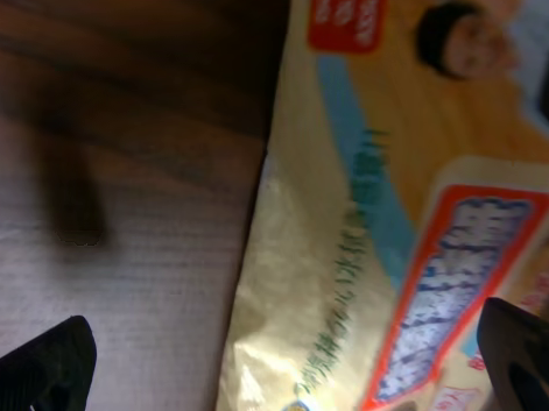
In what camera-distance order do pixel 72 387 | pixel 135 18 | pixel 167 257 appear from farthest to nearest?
pixel 167 257
pixel 135 18
pixel 72 387

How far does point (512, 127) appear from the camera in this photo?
100mm

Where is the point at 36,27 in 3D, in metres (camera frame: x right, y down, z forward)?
(-0.063, -0.047, 0.099)

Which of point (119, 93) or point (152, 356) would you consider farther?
point (152, 356)

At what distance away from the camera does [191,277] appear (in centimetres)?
13.0

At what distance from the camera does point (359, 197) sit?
0.334 feet

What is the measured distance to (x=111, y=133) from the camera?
11.1 cm

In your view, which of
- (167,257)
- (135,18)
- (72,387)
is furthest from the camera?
(167,257)

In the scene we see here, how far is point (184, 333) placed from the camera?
0.442 ft

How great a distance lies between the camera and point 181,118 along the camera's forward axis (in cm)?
11.6

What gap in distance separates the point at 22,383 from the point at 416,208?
0.096m

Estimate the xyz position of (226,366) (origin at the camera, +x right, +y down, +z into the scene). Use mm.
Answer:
(-17, 58, 136)

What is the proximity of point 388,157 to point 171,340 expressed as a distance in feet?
0.316

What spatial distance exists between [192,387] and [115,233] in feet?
0.218

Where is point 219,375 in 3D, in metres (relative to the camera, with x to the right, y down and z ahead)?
(-0.021, 0.065, 0.144)

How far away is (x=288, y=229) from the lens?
0.376ft

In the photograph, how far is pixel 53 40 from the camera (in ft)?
0.330

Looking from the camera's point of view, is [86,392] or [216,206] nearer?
[86,392]

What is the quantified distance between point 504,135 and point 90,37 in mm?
115

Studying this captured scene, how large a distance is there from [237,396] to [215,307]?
1.29 inches

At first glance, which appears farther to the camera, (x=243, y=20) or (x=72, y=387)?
(x=243, y=20)

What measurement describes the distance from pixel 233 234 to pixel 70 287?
2.12 inches

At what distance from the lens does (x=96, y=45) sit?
0.341ft
